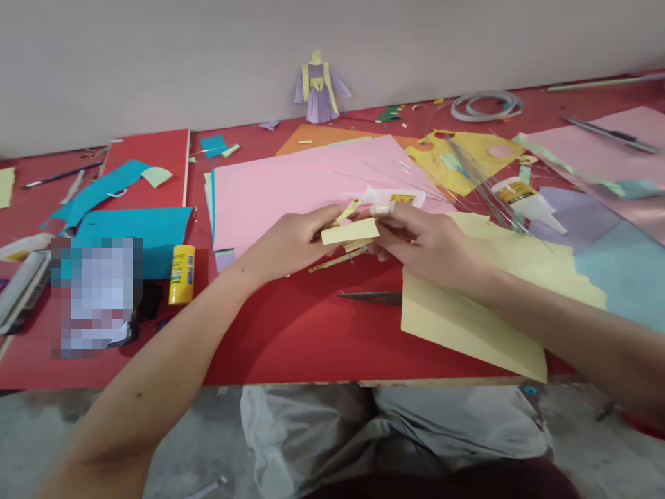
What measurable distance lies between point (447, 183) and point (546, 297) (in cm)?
21.7

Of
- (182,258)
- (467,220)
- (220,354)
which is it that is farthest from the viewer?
(467,220)

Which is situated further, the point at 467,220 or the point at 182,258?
the point at 467,220

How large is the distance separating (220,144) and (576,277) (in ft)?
1.855

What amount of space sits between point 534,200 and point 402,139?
0.218m

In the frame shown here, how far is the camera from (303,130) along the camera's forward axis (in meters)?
0.388

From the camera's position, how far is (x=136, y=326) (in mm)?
206

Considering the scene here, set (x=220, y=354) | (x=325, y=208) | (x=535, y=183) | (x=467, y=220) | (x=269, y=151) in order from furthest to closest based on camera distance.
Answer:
(x=269, y=151), (x=535, y=183), (x=467, y=220), (x=220, y=354), (x=325, y=208)

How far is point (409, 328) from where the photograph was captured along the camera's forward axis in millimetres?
207

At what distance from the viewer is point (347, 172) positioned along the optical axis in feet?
1.101

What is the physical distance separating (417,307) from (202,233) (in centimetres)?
29.8

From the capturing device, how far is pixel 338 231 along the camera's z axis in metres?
0.191

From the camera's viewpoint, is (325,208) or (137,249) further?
(137,249)

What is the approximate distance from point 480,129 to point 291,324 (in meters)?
0.477

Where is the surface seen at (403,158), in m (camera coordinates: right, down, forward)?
(0.106, -0.186, 0.348)

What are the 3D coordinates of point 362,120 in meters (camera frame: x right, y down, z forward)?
(0.052, -0.308, 0.397)

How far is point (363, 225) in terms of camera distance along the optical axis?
7.40 inches

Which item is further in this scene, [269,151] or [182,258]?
[269,151]

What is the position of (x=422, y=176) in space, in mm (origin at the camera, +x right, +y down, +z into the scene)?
(127, -140, 331)

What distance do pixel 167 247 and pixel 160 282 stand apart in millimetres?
64

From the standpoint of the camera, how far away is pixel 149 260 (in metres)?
0.273

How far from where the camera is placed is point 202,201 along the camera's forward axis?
1.055 ft

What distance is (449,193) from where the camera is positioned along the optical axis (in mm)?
316
